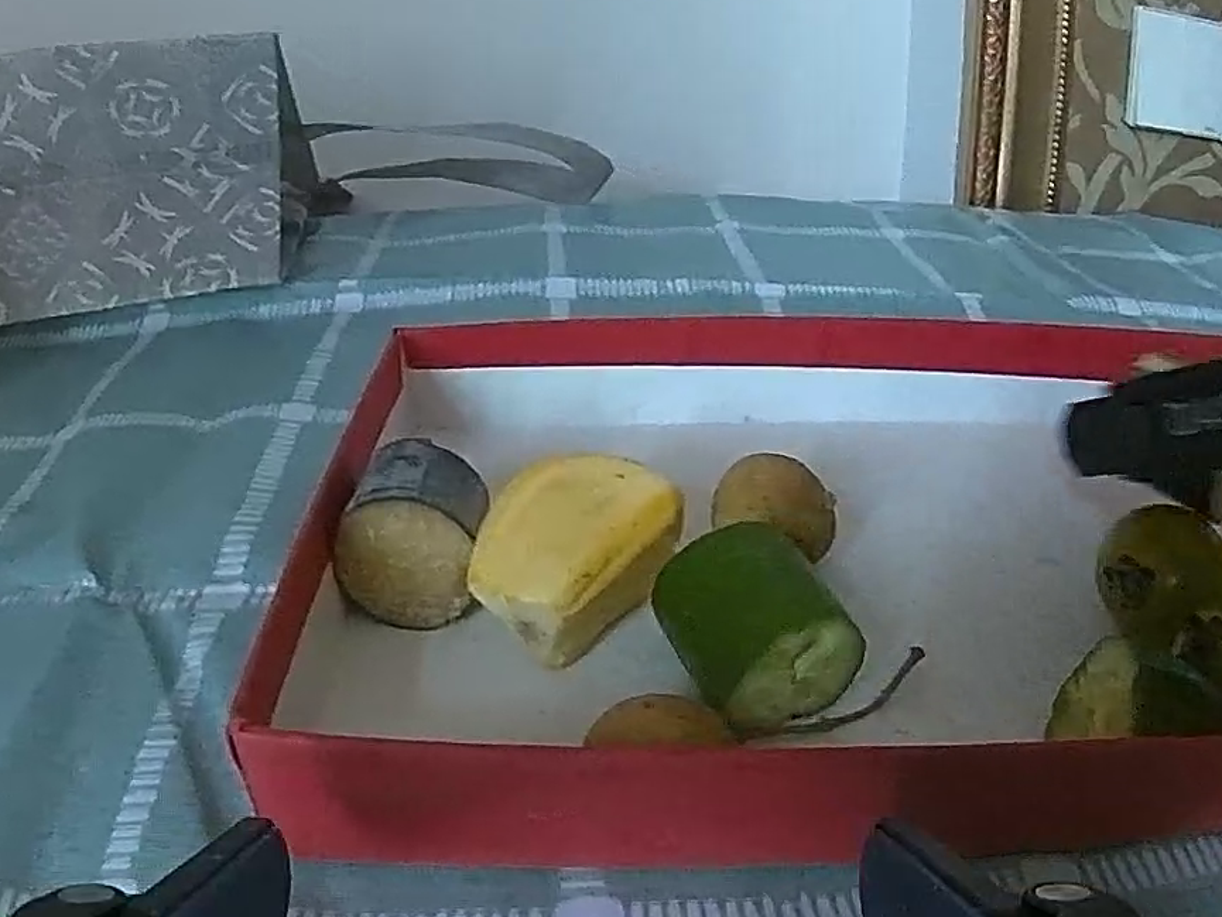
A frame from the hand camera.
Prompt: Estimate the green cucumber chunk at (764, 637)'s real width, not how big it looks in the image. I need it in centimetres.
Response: The green cucumber chunk at (764, 637) is roughly 3.2 cm across.

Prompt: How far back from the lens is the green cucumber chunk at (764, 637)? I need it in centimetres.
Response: The estimated depth of the green cucumber chunk at (764, 637) from the camera is 20.0 cm.

